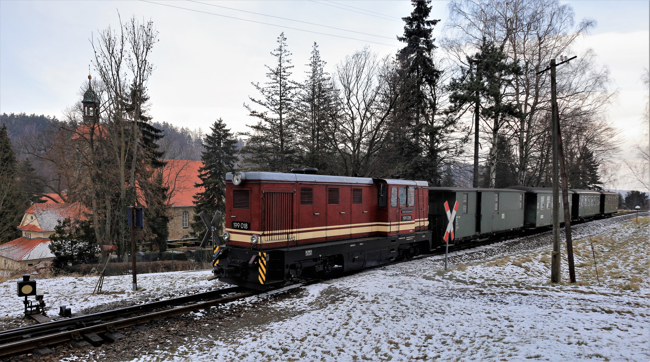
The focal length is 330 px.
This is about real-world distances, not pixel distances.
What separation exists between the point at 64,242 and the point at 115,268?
8019 millimetres

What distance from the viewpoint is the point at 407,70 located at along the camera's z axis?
2391 centimetres

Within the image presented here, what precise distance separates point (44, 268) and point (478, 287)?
23.6 metres

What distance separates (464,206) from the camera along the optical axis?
16656 millimetres

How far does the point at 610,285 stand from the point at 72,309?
1458 centimetres

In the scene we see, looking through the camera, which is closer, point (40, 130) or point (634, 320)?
point (634, 320)

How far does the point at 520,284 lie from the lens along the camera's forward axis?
10.0m

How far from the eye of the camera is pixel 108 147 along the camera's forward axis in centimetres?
2414

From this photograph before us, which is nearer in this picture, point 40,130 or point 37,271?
point 37,271

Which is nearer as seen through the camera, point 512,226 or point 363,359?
point 363,359

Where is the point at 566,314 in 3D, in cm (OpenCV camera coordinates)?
(501, 277, 692)

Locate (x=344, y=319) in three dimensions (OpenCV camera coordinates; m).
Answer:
(0.42, 3.01, 7.25)

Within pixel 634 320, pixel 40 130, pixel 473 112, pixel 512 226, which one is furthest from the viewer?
pixel 40 130

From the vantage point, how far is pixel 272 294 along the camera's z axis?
9.35m

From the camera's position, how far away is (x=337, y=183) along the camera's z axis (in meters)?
11.0

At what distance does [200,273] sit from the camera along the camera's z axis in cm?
1282

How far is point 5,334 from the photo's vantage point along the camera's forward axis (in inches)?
249

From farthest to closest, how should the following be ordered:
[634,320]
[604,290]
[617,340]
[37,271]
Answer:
[37,271] > [604,290] > [634,320] > [617,340]

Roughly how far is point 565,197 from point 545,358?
26.4 feet

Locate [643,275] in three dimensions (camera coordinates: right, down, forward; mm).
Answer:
(10604, 3161, 11117)

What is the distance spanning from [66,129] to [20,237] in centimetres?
2542

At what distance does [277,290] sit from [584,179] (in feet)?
187

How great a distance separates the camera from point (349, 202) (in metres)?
11.6
